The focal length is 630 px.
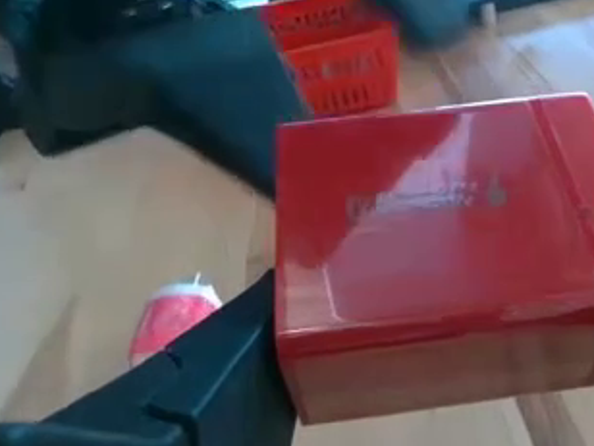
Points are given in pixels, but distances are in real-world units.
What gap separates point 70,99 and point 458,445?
163mm

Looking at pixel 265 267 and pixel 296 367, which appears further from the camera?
pixel 265 267

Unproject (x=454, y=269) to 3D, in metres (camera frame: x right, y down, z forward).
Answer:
(0.022, 0.006, 0.085)

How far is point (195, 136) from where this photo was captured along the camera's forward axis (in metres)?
0.16

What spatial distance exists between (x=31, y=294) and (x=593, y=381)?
1.074ft

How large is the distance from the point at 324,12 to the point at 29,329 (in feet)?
0.97

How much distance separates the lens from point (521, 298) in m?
0.08

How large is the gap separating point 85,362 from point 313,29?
0.30 metres

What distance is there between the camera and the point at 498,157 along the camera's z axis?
0.10 m

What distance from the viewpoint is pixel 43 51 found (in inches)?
6.59

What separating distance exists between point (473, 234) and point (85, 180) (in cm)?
40.1

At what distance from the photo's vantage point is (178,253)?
1.164 feet

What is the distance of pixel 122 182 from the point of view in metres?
0.44

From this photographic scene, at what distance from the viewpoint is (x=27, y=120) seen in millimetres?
190

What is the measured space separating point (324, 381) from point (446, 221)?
2.8 centimetres

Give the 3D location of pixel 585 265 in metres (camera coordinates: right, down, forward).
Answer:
(0.040, 0.006, 0.081)

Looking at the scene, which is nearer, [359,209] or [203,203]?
[359,209]

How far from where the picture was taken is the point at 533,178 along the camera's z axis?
0.304 feet

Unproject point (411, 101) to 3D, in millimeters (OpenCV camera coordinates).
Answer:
(79, -84, 423)

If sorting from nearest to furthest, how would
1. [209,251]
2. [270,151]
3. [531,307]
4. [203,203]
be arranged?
[531,307], [270,151], [209,251], [203,203]

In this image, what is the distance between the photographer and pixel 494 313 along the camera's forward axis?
80 millimetres

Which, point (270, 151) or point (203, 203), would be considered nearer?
point (270, 151)

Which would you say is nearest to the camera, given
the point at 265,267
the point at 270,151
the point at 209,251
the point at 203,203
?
the point at 270,151
